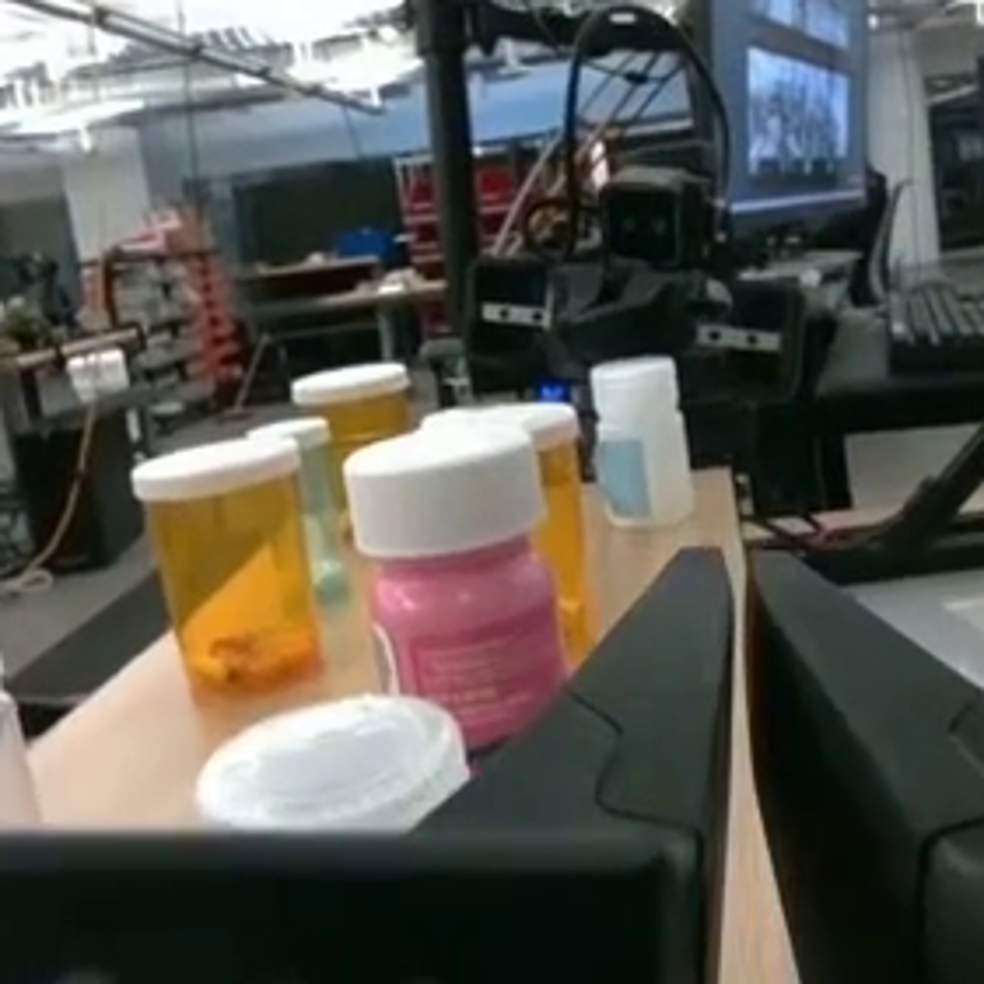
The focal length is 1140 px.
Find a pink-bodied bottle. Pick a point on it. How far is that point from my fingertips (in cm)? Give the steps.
Where the fingertips would meet: pixel (738, 597), depth: about 11.0 cm
Pink-bodied bottle: pixel (449, 499), depth: about 22.6 cm
Forward = object depth - fingertip depth = 22.6 - 11.0 = 11.6 cm
Right of the fingertips: about -4.7 cm
Down from the fingertips: about 0.1 cm
Total distance = sqrt(forward^2 + right^2 + down^2) = sqrt(11.6^2 + (-4.7)^2 + 0.1^2) = 12.5 cm
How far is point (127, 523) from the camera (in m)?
3.474
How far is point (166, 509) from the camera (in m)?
0.330
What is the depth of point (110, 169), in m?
4.485
